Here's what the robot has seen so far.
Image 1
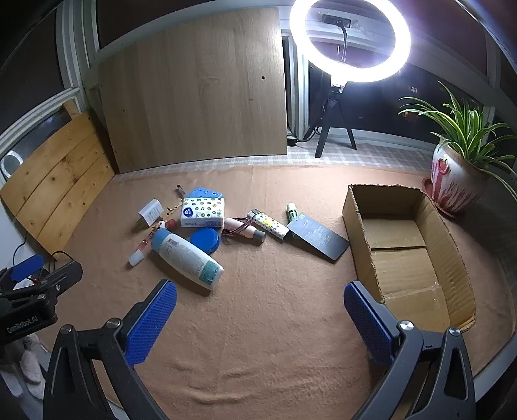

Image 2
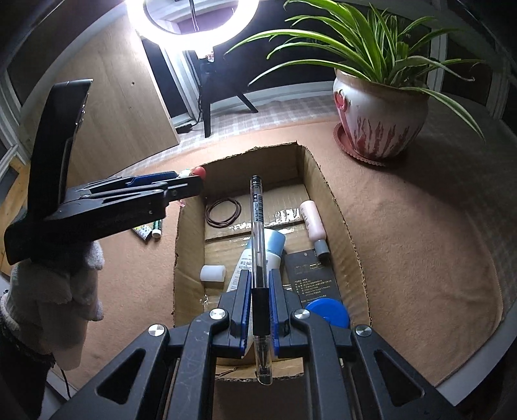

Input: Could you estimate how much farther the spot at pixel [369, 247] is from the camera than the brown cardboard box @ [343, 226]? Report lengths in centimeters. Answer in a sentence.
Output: The spot at pixel [369, 247] sits 4.4 cm further back.
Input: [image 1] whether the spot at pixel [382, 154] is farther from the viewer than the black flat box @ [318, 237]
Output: Yes.
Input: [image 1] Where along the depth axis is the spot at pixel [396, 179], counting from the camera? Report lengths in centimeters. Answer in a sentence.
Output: I'd say 40.5 cm.
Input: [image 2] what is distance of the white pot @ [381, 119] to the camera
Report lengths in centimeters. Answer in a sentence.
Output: I'd estimate 20.4 cm.
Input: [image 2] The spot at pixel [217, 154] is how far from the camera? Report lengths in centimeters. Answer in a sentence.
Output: The camera is 38.5 cm from the spot at pixel [217, 154].
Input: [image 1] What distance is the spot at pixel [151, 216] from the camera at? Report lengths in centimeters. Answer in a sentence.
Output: That's 36.2 cm.
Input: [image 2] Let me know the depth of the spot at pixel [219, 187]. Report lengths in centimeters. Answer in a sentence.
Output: It's 30.1 cm away.
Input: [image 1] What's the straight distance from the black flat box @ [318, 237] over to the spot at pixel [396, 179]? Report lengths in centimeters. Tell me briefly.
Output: About 30.2 cm apart.
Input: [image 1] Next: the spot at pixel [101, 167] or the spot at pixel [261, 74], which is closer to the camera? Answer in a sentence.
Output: That would be the spot at pixel [261, 74].
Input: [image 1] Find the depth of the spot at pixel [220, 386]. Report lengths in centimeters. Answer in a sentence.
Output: I'd say 17.8 cm.
